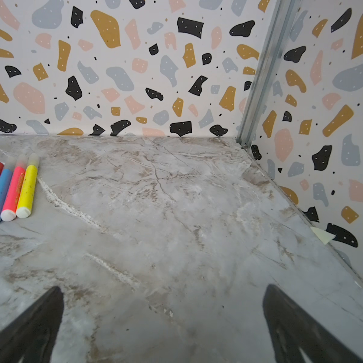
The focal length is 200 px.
Query: What is the remaining forward travel for the fingers to reach the small pale paper scrap near <321, 234>?
A. 11 inches B. 6 inches
Result: B
Query: Report the distance the yellow pen near <27, 187> lies ahead of the fingertips along the gripper's heading.
A. 4 inches B. 7 inches
Result: B
Query: does the tool need to go right to center on the yellow pen near <27, 187>
A. Yes B. No
Result: B
Query: State whether the small pale paper scrap near <321, 234> appears left or right of the gripper.
A. left B. right
Result: B
